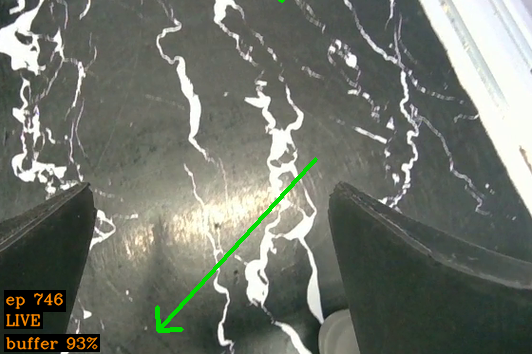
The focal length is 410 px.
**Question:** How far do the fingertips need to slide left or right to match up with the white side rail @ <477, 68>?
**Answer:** 6.0 inches right

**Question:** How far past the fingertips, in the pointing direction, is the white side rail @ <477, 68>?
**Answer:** ~3.8 inches

